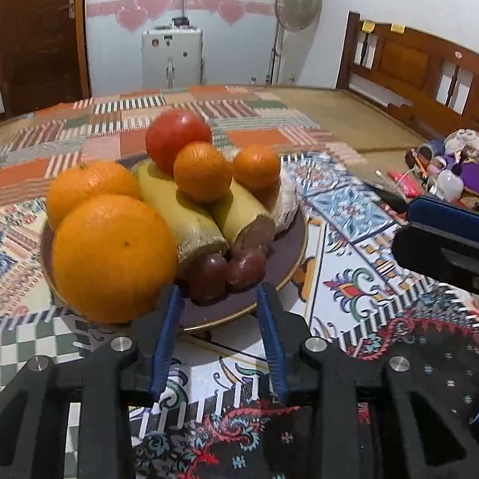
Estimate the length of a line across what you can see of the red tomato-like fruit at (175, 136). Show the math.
True size ≈ 4.6 cm
Opposite edges: (151, 158), (199, 115)
Apparent size = √((199 − 151)² + (158 − 115)²) = 64 px
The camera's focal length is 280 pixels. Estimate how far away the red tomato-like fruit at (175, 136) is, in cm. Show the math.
Depth = focal length × true size ÷ apparent size = 280 × 4.6 ÷ 64 = 20.1 cm
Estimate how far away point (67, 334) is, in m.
0.15
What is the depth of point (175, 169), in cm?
16.8
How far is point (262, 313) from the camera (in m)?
0.10
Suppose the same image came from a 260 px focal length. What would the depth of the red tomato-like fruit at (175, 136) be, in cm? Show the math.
Depth = focal length × true size ÷ apparent size = 260 × 4.6 ÷ 64 = 18.7 cm
